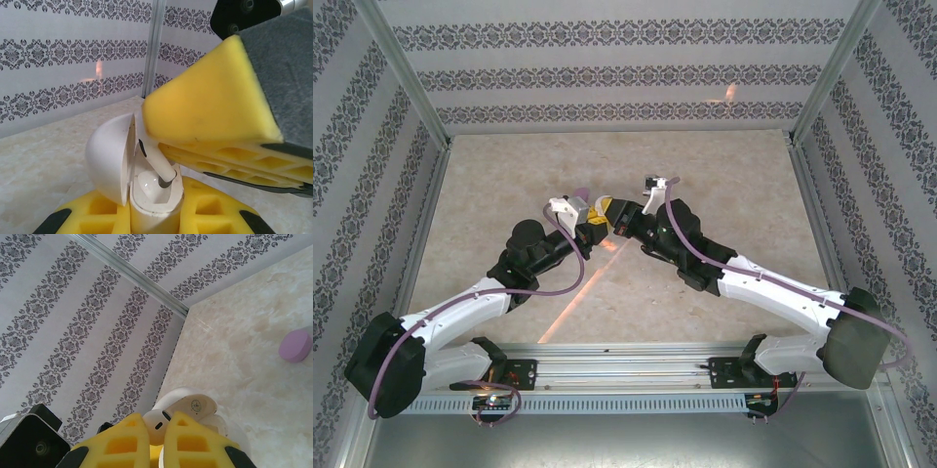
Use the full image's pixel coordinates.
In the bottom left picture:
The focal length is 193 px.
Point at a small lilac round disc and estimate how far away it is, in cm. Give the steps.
Location: (295, 345)
Edges: (288, 361), (303, 330)
Apparent size = sqrt((303 - 288)**2 + (361 - 330)**2) = 34 px
True size ~ 6.0 cm
Distance = focal length * true size / apparent size = 193 * 6.0 / 34 = 34.1 cm
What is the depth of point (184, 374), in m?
0.615
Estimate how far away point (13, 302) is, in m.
0.565
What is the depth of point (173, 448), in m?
0.062
